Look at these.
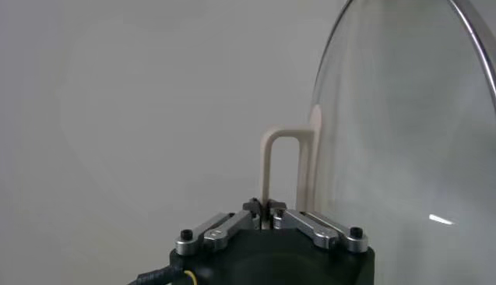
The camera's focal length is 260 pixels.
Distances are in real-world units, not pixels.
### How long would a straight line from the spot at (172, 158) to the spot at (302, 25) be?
422 mm

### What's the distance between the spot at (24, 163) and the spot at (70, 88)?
228 mm

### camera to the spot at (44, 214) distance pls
649 mm

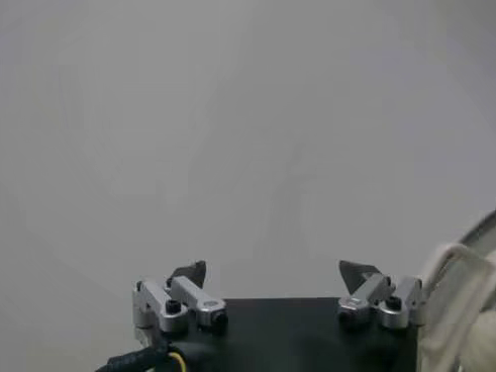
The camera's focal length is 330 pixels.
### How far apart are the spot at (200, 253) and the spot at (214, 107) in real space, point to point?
284 mm

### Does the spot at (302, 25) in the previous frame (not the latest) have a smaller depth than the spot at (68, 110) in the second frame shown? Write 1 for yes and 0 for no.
1

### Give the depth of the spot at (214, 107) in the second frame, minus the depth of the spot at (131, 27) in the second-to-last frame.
90 mm

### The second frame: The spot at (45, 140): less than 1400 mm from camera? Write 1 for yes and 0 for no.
1

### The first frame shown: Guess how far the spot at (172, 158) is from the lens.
613 mm

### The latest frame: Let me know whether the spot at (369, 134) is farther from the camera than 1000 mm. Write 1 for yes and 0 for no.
0

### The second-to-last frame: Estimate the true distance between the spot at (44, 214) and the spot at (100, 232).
154 mm

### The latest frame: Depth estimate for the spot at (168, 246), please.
615 mm

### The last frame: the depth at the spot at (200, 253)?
609 mm

